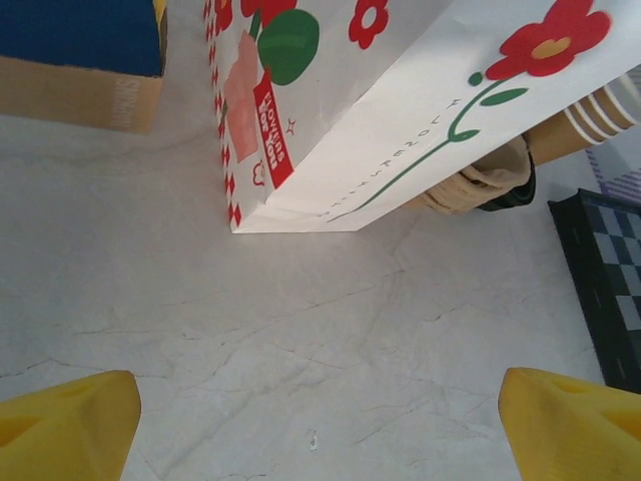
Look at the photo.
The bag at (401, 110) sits 0.166 m from the camera.
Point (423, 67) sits 0.143 m from the camera.
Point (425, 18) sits 0.126 m from the camera.
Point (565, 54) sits 0.149 m from the camera.
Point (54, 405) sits 0.072 m from the camera.
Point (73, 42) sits 0.222 m from the camera.
